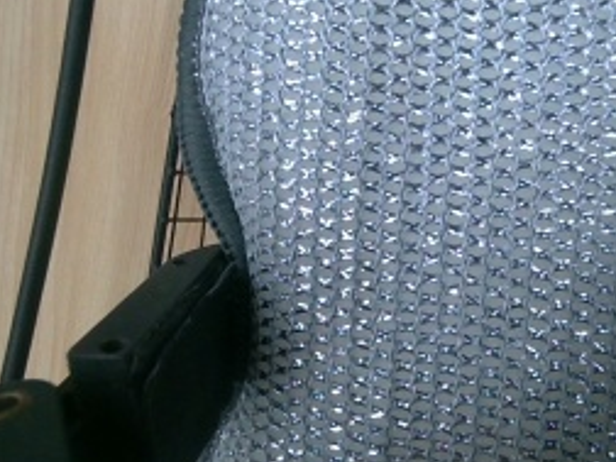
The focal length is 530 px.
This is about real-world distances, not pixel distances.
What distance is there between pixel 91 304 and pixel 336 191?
0.223m

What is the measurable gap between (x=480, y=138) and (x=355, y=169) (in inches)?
0.74

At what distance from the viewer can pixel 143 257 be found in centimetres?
25.4

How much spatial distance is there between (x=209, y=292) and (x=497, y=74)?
0.053 metres

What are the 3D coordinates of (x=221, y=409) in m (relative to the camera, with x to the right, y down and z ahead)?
(-0.013, 0.027, 0.083)

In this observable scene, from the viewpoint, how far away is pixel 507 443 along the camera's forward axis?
0.077 metres

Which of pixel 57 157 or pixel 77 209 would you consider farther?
pixel 77 209

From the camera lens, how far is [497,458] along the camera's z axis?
77 mm

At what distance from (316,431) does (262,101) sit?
0.167ft

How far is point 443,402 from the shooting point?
78mm

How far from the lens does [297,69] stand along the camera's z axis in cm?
7.9

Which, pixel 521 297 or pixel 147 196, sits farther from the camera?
pixel 147 196

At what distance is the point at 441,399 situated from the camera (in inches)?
3.09

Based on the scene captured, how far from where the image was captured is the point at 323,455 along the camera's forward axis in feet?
0.269

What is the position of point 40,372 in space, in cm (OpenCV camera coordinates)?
(-13.4, 7.2, 29.0)

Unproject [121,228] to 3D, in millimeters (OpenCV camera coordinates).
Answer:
(-84, -1, 259)

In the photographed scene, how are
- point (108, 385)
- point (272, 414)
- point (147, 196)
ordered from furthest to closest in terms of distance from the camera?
point (147, 196) → point (272, 414) → point (108, 385)

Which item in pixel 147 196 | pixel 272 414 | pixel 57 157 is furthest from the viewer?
pixel 147 196

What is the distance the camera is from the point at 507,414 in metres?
0.077

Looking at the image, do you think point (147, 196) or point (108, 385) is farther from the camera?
point (147, 196)

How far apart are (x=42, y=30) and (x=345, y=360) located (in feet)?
0.852

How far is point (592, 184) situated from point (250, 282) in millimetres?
55

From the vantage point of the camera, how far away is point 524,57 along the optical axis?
0.239ft
